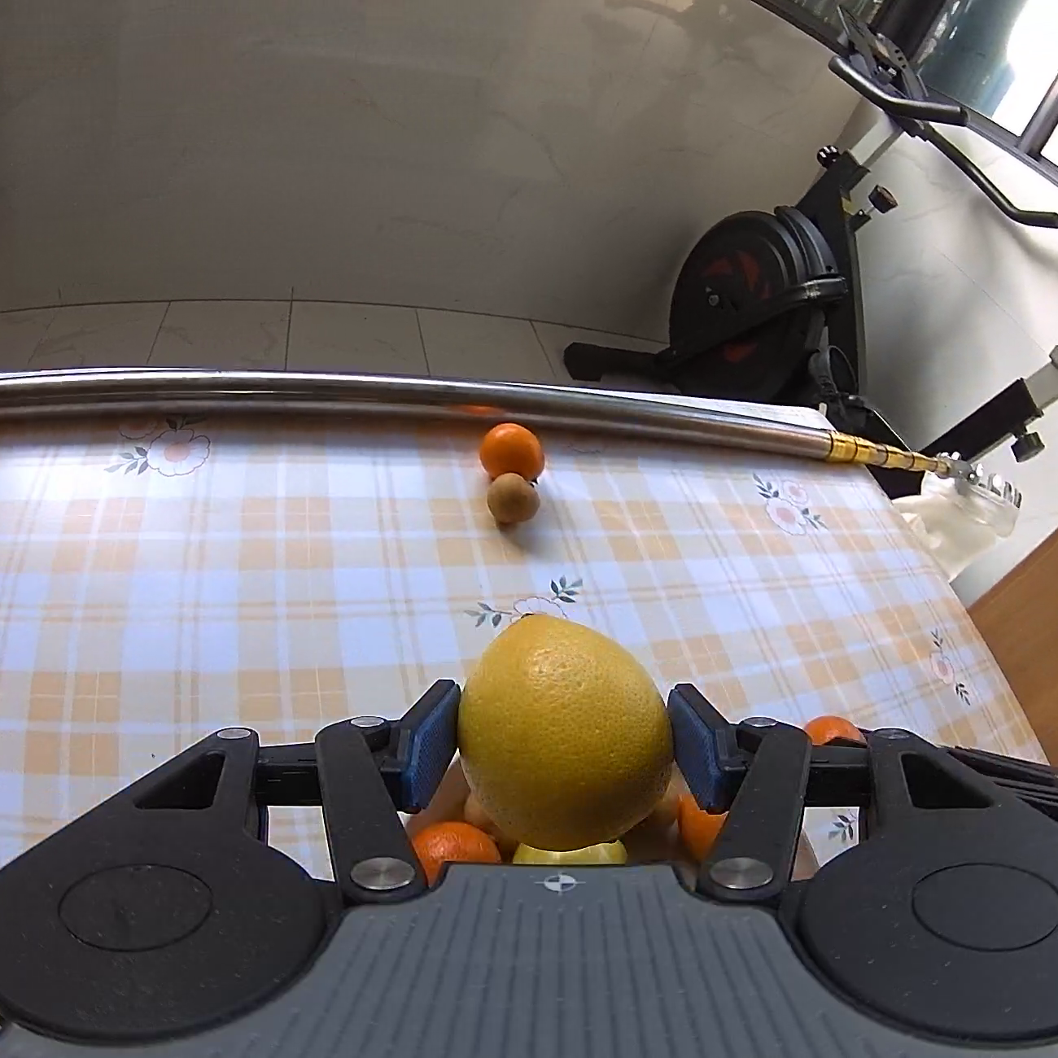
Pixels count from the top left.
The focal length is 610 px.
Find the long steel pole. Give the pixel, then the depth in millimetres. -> (x=330, y=387), 338 mm
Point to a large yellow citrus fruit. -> (x=566, y=733)
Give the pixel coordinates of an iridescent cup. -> Iridescent cup not found
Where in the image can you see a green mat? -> Green mat not visible
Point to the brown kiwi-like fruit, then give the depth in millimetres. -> (x=513, y=499), 334 mm
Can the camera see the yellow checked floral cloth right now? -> Yes
